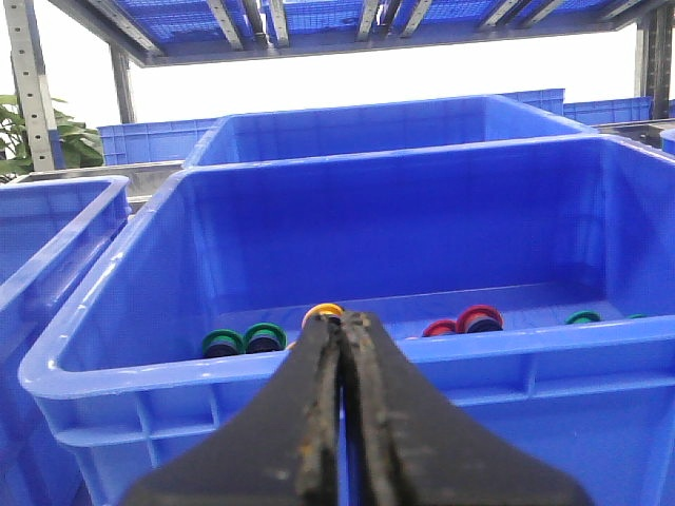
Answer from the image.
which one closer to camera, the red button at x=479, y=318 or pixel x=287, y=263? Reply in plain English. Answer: Should be the red button at x=479, y=318.
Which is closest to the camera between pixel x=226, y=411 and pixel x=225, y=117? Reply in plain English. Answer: Pixel x=226, y=411 is nearer.
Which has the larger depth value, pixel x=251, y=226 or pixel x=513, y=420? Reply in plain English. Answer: Pixel x=251, y=226 is further away.
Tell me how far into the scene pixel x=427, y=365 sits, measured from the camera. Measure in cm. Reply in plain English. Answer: About 21.2 centimeters from the camera.
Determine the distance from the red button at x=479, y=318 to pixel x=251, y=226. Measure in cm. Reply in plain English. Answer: Approximately 23.2 centimeters.
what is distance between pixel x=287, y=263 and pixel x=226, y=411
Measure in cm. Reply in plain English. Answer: About 31.5 centimeters, straight-line.
